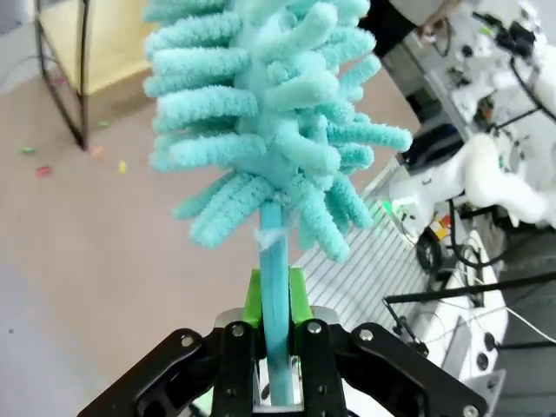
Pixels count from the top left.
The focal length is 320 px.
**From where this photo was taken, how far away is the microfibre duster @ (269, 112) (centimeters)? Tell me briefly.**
From where the picture was taken, the microfibre duster @ (269, 112) is about 10 cm away.

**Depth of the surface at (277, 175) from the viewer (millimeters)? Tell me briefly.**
From where the picture was taken, the surface at (277, 175) is about 103 mm away.

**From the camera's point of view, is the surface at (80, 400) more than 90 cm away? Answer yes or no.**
no

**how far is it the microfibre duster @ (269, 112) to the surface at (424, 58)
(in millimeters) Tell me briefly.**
Between the microfibre duster @ (269, 112) and the surface at (424, 58), the distance is 3923 mm.

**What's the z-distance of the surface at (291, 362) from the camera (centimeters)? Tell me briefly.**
In camera coordinates, the surface at (291, 362) has a depth of 12 cm.

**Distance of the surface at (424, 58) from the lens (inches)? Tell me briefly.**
The camera is separated from the surface at (424, 58) by 123 in.

